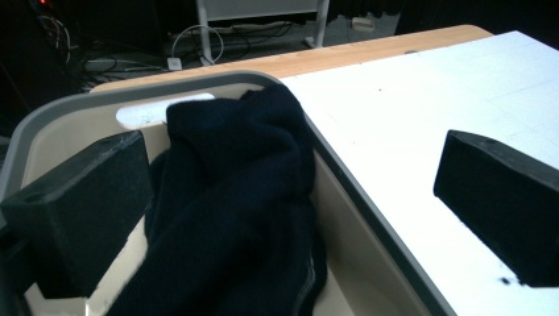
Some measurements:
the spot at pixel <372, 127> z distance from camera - 35.6 cm
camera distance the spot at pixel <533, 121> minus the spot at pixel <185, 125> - 18.6 cm
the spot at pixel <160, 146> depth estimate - 26.7 cm
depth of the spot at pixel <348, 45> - 54.0 cm
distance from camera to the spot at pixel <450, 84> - 43.6 cm
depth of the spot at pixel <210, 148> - 18.1 cm
